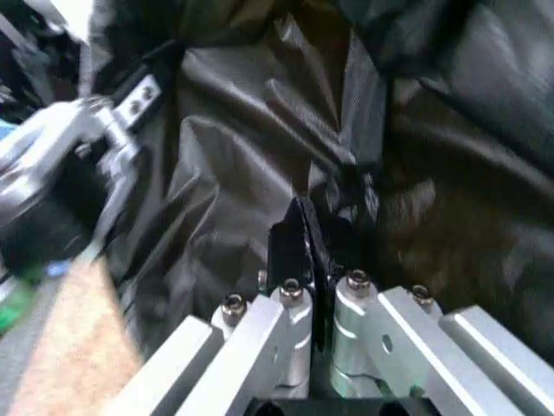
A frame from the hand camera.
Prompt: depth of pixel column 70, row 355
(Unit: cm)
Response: 57.6

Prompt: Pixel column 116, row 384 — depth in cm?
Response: 51.3

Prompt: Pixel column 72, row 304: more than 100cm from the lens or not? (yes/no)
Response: No

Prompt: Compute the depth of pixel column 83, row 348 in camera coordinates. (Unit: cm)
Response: 57.1

